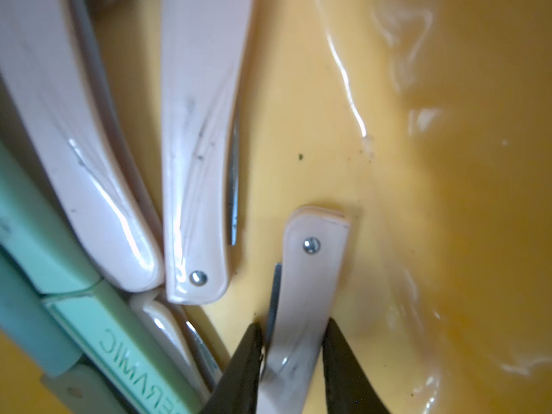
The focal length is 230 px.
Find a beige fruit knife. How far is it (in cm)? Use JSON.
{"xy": [203, 28], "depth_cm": 5.8}
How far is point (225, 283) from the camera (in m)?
0.080
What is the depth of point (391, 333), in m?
0.099
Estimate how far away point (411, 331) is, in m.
0.099
